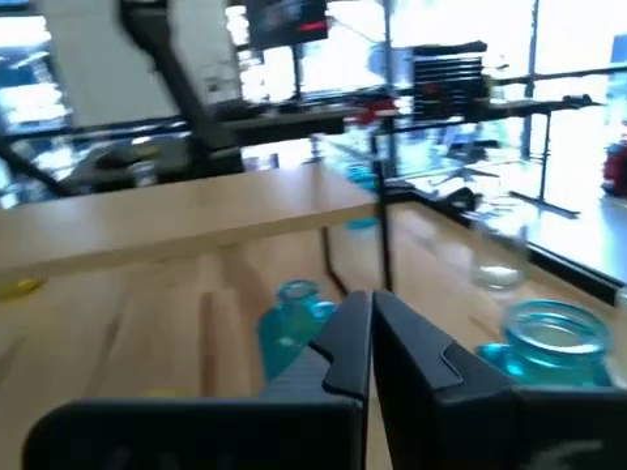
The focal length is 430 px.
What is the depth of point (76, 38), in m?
2.67
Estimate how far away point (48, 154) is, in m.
3.11
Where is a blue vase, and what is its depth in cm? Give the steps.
Position in the image: (290, 324)
Edges: (261, 354), (318, 287)
Size in the image = √((318 - 261)² + (354 - 287)²) = 88 px
Actual size ≈ 6.0 cm
Distance = focal length · actual size / size in the image = 430 · 6.0 / 88 = 29.3 cm
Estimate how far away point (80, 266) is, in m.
0.28
